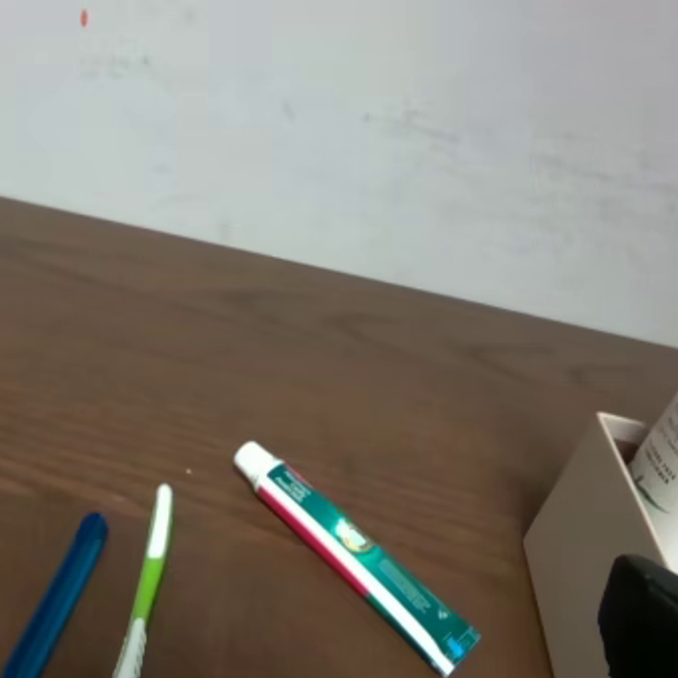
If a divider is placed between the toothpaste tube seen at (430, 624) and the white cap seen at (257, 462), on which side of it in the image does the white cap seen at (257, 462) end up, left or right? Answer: Left
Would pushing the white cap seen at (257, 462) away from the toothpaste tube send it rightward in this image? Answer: No
